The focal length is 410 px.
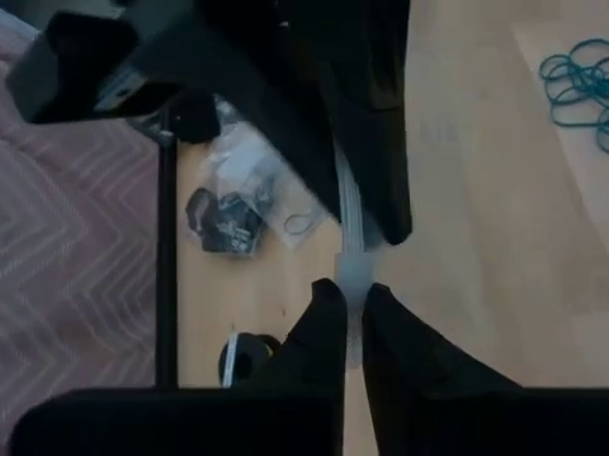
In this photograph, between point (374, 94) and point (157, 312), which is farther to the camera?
point (157, 312)

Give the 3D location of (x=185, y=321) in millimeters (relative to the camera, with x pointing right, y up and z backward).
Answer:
(-151, -119, -528)

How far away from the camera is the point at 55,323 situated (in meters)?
1.024

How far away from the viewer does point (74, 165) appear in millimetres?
1224

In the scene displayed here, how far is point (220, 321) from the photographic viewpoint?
50.0 centimetres

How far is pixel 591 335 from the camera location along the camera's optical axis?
12.14 inches

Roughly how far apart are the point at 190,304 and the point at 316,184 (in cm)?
46.1

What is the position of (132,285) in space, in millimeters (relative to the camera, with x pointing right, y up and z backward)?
(-516, -174, -1252)

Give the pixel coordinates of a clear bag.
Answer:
(230, 217)

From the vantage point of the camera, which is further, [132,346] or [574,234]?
[132,346]

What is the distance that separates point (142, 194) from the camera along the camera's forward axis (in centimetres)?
140.5

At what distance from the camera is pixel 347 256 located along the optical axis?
4.07 inches

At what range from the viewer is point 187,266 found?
55.4 cm

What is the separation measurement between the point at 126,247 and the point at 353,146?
1301mm

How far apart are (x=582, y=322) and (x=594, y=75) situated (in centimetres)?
22.2

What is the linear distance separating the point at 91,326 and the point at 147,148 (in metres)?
0.625

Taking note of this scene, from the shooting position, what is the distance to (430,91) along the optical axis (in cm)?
44.2

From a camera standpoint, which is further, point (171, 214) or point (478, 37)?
point (171, 214)
